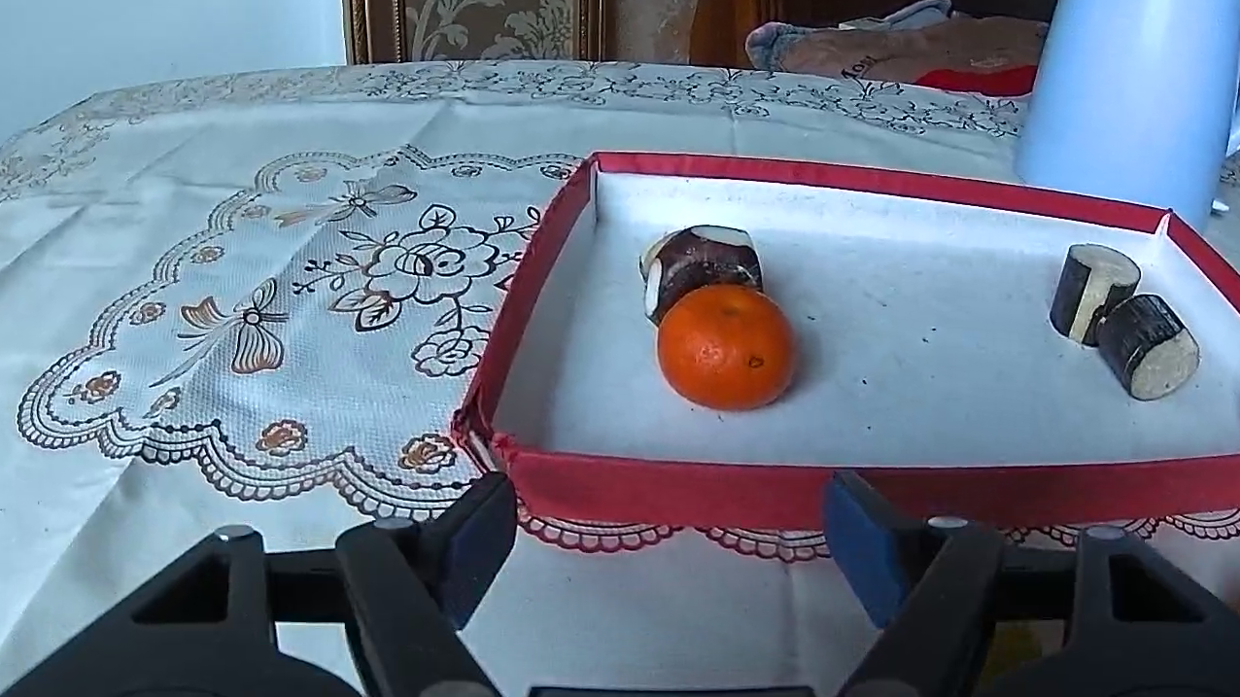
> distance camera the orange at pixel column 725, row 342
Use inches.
8.7 inches
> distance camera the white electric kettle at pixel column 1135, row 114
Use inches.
14.5 inches
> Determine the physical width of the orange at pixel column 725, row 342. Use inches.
1.7 inches
